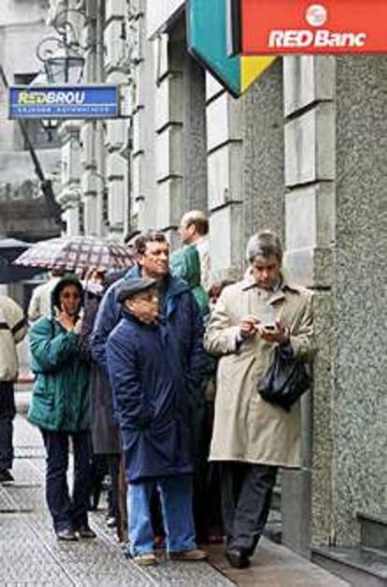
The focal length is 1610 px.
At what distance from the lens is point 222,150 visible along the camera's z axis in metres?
13.0

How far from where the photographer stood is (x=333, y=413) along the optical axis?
10125 mm

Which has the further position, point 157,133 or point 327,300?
point 157,133

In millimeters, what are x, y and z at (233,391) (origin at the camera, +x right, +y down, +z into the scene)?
(244, 604, 9891)

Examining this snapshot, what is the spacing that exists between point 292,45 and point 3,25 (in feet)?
118

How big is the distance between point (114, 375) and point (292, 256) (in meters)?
1.83

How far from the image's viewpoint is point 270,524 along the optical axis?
11500mm

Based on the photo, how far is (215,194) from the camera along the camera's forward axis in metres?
13.4

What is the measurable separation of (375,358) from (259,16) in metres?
2.52

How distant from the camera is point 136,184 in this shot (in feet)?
60.3

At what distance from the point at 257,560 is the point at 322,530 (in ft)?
1.50

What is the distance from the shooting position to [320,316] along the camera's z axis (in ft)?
33.2

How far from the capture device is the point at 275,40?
880 cm

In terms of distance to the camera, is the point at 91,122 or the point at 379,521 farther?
the point at 91,122

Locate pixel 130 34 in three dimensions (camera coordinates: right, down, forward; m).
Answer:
(-0.75, -3.08, 19.12)

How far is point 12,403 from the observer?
14578mm

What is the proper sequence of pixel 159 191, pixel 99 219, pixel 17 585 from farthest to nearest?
pixel 99 219
pixel 159 191
pixel 17 585

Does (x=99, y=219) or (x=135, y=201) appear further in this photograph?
(x=99, y=219)

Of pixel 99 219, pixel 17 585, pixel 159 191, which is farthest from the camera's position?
pixel 99 219

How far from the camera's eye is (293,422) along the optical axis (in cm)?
987

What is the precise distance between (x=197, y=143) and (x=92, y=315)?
17.2 ft

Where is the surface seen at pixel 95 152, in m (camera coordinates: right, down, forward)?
(-1.48, -2.14, 24.38)

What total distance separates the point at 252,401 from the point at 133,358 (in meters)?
0.78
